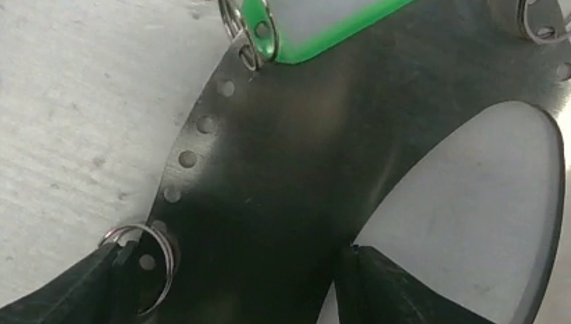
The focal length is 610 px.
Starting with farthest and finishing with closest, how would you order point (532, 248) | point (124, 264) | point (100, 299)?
point (532, 248), point (124, 264), point (100, 299)

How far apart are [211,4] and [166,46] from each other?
15 mm

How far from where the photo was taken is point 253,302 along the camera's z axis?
0.153 metres

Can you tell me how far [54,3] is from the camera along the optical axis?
141 millimetres

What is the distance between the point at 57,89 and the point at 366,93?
75 mm

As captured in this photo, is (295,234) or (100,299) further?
(295,234)

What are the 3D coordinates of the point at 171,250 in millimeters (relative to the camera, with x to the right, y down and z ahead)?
(-29, 22, 149)

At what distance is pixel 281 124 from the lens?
0.472 feet

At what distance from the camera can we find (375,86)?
0.143 metres

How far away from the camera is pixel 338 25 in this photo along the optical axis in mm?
136

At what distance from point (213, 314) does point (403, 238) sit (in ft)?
0.171

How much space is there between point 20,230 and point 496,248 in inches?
4.82

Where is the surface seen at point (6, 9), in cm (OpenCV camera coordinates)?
(-6.7, -3.7, 14.1)

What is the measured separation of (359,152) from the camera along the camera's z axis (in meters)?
0.147

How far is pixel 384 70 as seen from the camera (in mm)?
142

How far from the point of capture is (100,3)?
141 mm

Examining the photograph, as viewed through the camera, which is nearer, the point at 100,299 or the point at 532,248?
the point at 100,299
